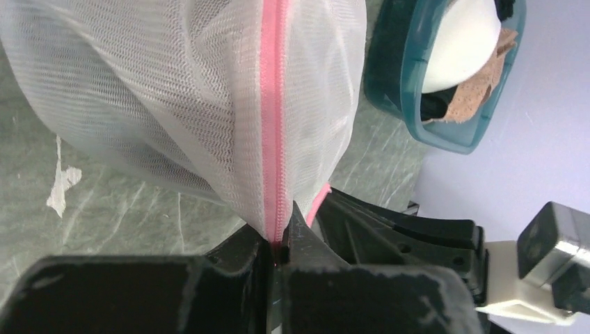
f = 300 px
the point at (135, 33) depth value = 4 inches.
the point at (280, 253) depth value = 3 inches.
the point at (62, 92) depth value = 4 inches.
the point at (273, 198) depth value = 4 inches.
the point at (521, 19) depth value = 19 inches.
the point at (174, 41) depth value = 4 inches.
